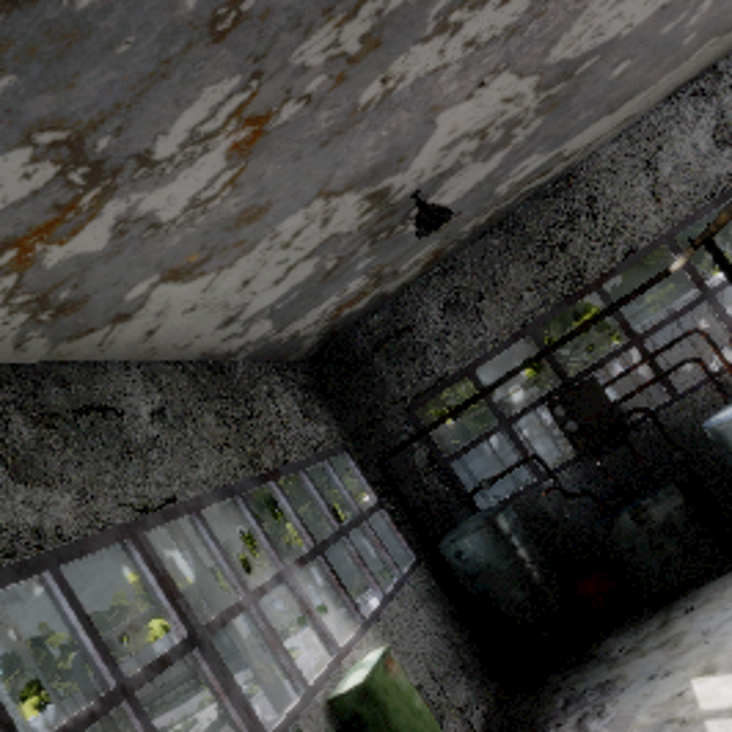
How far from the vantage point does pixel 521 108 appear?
10.9 m

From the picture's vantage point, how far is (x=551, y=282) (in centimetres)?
1601

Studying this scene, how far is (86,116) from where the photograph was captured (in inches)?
209

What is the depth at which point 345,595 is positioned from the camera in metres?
11.6

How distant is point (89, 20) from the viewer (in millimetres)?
4588

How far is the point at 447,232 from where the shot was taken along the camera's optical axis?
14.5m

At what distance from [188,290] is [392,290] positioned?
7138 millimetres

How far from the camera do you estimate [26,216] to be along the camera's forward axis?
230 inches

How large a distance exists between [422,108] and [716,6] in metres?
5.60

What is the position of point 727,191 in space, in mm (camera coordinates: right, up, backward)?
(5759, 2751, -15444)

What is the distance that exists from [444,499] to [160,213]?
34.4 feet

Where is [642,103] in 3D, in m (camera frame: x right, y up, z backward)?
(4.18, 4.01, -14.75)

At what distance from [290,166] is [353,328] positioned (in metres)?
8.88

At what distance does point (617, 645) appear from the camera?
1408 cm

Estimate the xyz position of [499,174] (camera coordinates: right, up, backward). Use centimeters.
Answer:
(180, 266, -1314)

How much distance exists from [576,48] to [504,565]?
818cm

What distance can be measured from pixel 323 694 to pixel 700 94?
11626 mm

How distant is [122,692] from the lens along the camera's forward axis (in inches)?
254
